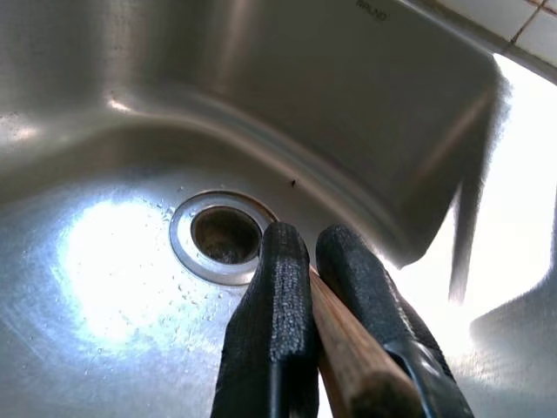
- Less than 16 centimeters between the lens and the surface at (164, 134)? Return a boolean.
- false
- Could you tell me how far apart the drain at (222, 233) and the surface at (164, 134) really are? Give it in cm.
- approximately 12.3 centimeters
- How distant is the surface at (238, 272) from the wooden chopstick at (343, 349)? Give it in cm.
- approximately 24.9 centimeters
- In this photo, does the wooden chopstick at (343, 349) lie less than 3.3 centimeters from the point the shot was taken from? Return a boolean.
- false
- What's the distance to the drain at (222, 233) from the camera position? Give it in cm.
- approximately 32.7 centimeters
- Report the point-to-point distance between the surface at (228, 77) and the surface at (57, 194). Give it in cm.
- approximately 19.3 centimeters
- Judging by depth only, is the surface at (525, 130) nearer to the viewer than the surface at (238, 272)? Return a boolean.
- true
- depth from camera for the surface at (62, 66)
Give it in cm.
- approximately 29.3 centimeters
